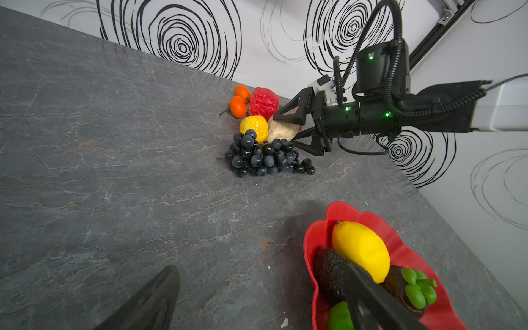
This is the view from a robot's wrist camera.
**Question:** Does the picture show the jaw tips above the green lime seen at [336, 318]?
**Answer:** yes

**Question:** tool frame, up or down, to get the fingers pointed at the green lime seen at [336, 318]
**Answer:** down

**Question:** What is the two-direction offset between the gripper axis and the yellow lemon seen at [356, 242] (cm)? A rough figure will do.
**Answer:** 12 centimeters to the right and 10 centimeters down

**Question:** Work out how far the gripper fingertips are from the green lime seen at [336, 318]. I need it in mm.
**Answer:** ~133 millimeters

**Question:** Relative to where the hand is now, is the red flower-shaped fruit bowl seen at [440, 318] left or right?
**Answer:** right

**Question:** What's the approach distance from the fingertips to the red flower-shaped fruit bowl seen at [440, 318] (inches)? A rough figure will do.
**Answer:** ~3 inches

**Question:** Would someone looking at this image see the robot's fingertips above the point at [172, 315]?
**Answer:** yes

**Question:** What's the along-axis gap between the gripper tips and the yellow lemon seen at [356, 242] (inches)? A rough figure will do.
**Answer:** ~4 inches

